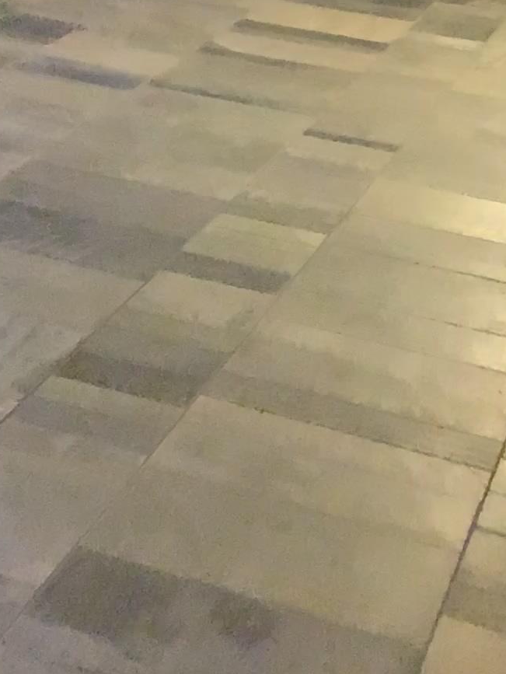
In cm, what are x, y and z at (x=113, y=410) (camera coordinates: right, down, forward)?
(-27, 14, 241)

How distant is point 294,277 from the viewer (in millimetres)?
2929

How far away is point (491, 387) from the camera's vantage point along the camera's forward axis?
8.37ft

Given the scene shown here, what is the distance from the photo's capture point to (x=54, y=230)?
10.1 feet

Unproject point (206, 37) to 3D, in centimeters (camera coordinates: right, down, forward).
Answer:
(-17, -108, 448)

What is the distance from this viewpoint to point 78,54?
4.23m

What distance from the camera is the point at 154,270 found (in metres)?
2.93

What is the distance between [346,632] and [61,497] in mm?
573

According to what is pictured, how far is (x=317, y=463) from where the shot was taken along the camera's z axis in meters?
2.29

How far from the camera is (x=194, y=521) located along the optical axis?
7.02 feet

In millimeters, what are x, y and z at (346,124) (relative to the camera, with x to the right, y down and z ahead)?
(286, -649, 3799)

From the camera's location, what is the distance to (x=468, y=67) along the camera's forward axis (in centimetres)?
436

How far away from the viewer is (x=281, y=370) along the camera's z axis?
2.56 metres
